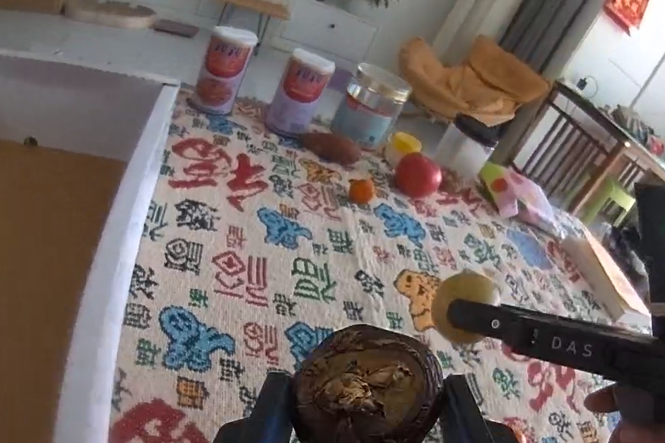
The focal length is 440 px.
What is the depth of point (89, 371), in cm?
15.9
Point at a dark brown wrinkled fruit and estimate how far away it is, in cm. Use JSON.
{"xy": [367, 391], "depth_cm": 9.9}
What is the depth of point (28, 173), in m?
0.324
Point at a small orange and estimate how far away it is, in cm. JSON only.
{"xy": [362, 189], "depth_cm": 53.8}
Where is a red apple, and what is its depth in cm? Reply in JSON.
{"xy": [418, 176], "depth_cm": 60.7}
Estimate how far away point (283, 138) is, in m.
0.593
